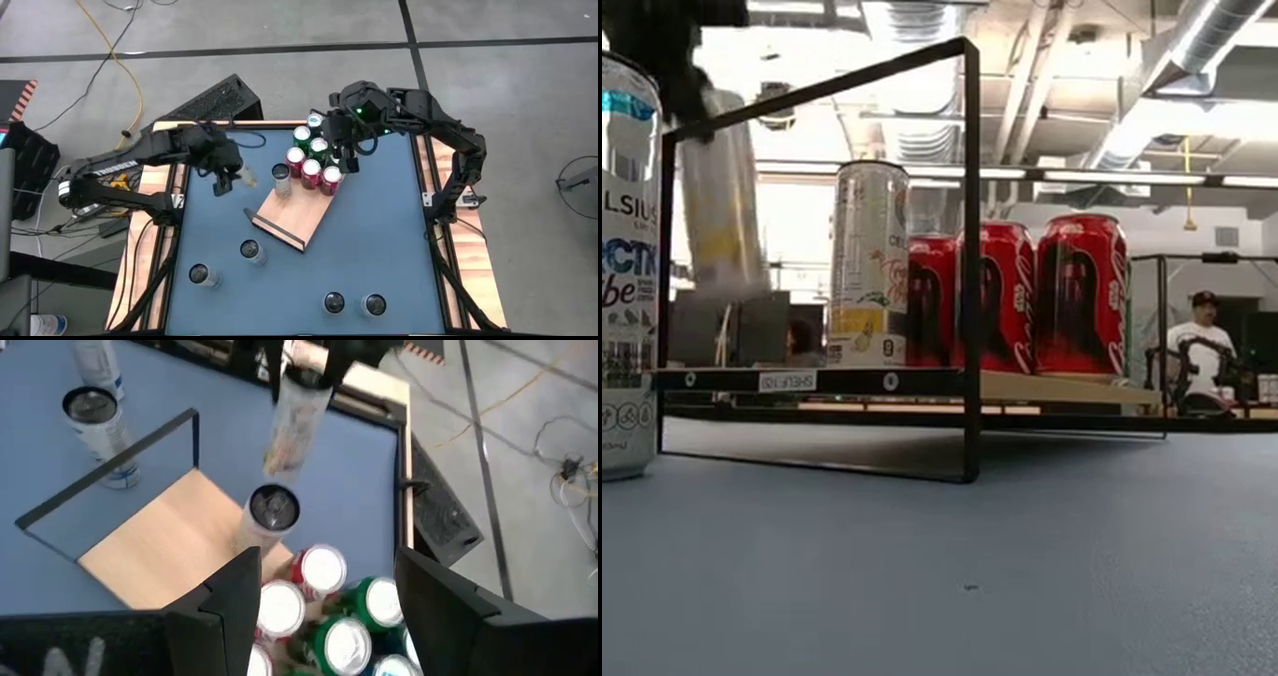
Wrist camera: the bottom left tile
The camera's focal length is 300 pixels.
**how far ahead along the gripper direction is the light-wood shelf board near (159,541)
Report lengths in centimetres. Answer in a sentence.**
Only counting the approach direction, the light-wood shelf board near (159,541) is forward of the fingertip plane by 27.2 centimetres.

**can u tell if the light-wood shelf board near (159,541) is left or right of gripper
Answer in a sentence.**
With the gripper as reference, the light-wood shelf board near (159,541) sits to the left.

